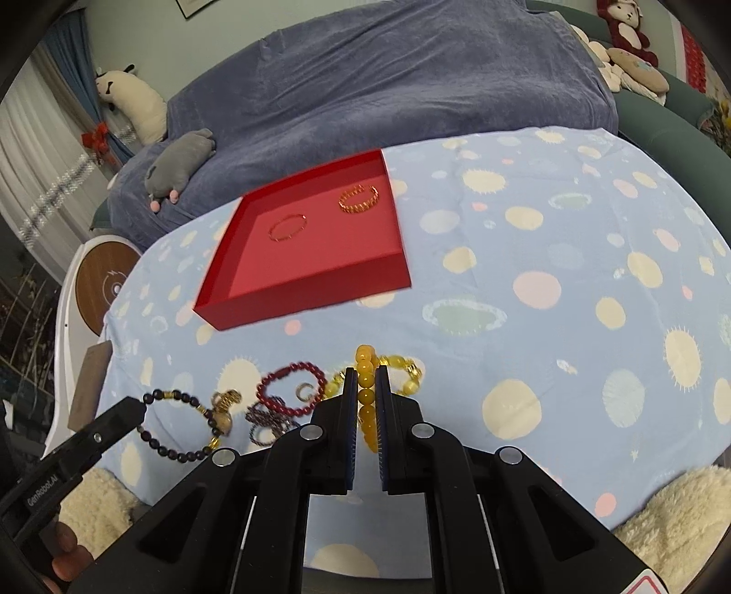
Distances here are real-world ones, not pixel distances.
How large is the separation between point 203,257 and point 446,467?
0.513m

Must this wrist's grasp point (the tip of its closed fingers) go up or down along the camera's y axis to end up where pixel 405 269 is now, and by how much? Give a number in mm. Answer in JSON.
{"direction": "up", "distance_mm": 71}

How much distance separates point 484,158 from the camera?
37.8 centimetres

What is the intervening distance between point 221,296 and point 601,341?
1.384 feet

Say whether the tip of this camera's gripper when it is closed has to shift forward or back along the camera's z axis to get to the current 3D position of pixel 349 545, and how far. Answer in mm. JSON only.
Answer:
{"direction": "forward", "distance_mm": 24}

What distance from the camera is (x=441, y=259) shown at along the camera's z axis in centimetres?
28.3

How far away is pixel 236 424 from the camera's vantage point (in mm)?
239

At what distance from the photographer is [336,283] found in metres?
0.262

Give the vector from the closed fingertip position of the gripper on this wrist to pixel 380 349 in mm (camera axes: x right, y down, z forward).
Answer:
(11, -1, 115)

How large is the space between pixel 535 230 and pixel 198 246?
56.8cm

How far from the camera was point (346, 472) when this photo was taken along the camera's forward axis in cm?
6.7

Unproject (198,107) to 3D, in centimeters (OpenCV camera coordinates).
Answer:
(-94.8, -112.5, 108.1)

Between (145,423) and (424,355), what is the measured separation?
366 mm

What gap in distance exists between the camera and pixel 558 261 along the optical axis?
23.8 centimetres

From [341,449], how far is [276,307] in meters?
0.232

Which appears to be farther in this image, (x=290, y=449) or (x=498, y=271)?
(x=498, y=271)

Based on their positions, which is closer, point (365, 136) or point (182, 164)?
point (365, 136)

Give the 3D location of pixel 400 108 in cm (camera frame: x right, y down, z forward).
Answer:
(11.1, -65.6, 76.0)

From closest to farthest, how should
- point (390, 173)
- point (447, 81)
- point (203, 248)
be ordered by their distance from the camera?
1. point (390, 173)
2. point (203, 248)
3. point (447, 81)

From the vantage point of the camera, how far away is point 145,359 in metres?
0.341

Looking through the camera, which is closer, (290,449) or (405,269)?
(290,449)

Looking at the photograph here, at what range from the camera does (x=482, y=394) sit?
0.640 feet

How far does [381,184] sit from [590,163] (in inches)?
14.10

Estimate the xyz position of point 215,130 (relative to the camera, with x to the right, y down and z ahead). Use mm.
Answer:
(-808, -948, 1138)

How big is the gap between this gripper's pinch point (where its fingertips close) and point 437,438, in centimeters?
5.7

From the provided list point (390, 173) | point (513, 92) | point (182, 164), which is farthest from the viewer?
point (182, 164)

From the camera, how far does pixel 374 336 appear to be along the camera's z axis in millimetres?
253
